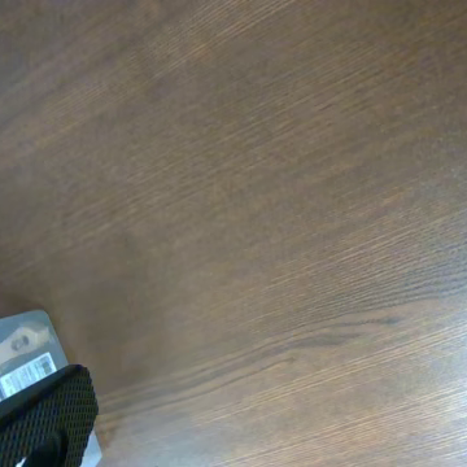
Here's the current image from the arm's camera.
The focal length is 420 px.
The side of the gripper that the container @ column 0, row 354 is on is the left.
Measured along the approach axis, the fingertips are short of the container @ column 0, row 354 by 19 centimeters.
